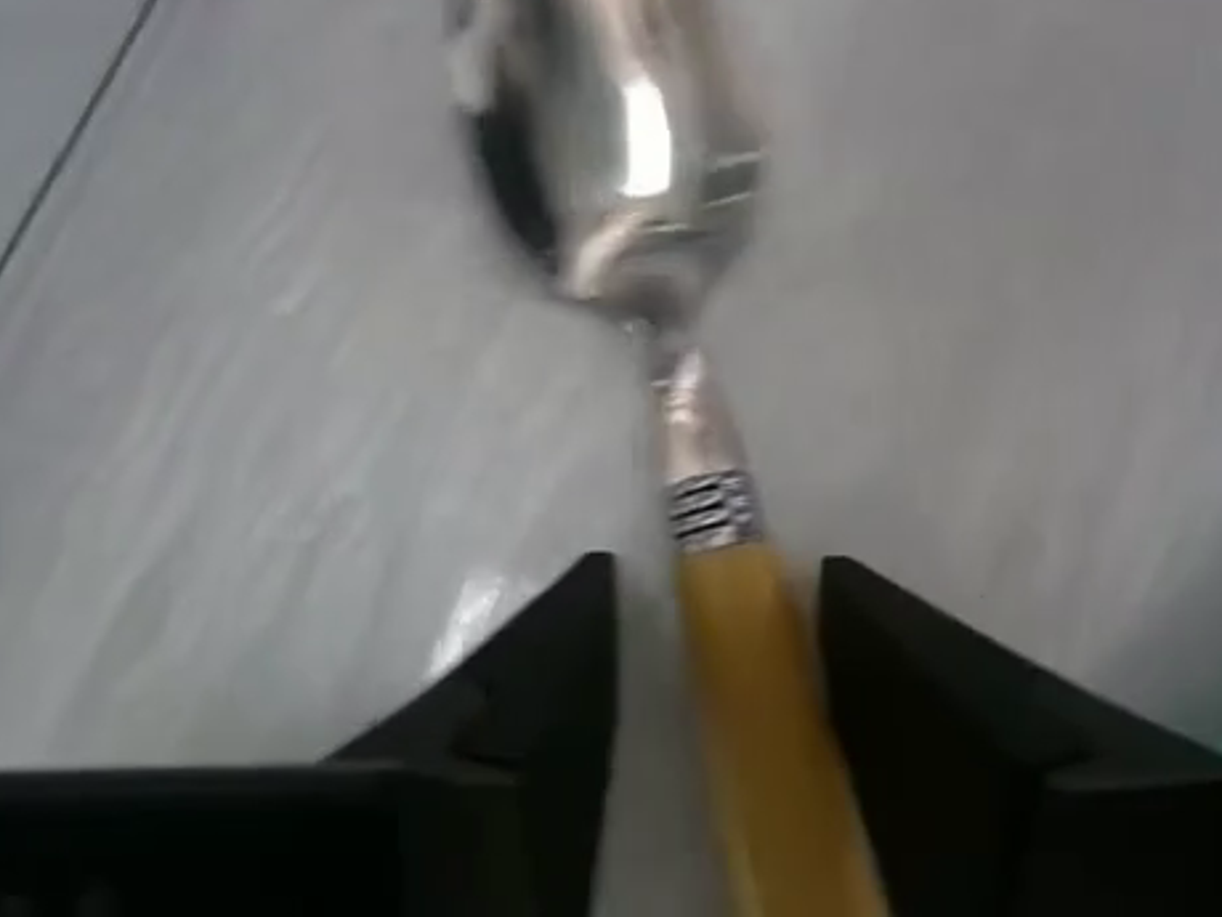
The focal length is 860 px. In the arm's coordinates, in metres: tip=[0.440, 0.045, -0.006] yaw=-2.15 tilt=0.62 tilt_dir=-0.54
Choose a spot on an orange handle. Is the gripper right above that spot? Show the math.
Orange handle: pixel (745, 657)
Where the gripper would land: (719, 598)
Error right in the image ≈ 0.002 m
Error up in the image ≈ -0.007 m
Image right, in the arm's axes = (cos(yaw), sin(yaw)) = (cos(-2.15), sin(-2.15)) = (-0.547, -0.837)
Image up, in the arm's axes = (-sin(yaw), cos(yaw)) = (0.837, -0.547)
Move = error right · image right + error up · image up = 0.002 · (-0.547, -0.837) + (-0.007) · (0.837, -0.547) = (-0.007, 0.002) m
Target = tip + move = (0.440, 0.045) + (-0.007, 0.002) = (0.433, 0.047) m
Distance to move = √((-0.007)² + 0.002²) = 0.007 m
Lined up (within 0.02 m)? 0.007 < 0.02, so yes
